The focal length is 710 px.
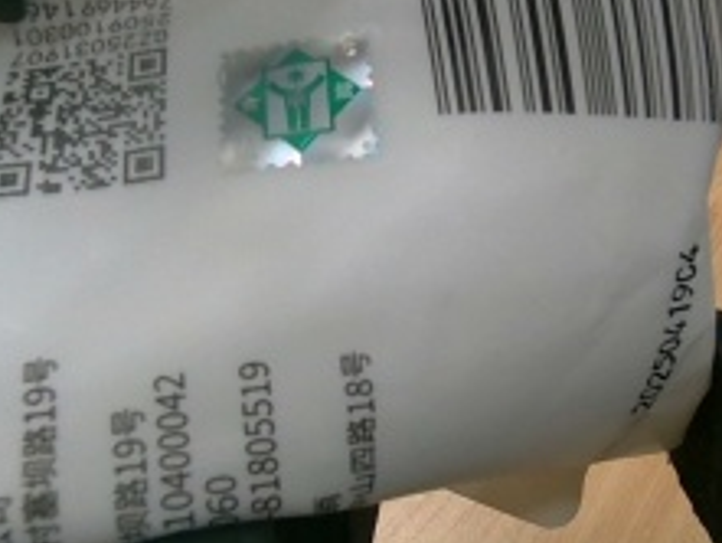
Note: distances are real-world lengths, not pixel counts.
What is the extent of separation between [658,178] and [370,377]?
31 millimetres

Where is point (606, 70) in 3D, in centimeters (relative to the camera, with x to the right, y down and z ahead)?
(2.1, -1.7, 5.9)

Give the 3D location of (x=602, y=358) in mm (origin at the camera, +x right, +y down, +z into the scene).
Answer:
(21, 8, 60)

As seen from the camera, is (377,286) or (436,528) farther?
(436,528)

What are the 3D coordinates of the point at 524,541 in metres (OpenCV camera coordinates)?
(0.043, 0.072, 0.181)

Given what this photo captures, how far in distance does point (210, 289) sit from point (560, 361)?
0.029 metres

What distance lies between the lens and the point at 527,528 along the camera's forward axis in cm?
18.4

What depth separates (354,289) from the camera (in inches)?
2.16

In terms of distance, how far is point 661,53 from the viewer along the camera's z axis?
60 mm

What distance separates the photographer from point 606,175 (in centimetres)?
5.9

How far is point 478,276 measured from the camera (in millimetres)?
55

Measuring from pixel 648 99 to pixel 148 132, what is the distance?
0.041 meters

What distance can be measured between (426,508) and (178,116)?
157 mm

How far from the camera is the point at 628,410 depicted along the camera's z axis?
0.064m

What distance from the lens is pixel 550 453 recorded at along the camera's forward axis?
63 millimetres

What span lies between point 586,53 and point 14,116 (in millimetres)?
46

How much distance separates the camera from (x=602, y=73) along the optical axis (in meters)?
0.059

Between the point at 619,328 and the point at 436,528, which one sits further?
the point at 436,528

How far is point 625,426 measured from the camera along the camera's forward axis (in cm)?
6.5

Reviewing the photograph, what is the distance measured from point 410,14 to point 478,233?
0.019 metres

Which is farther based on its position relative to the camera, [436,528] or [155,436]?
[436,528]
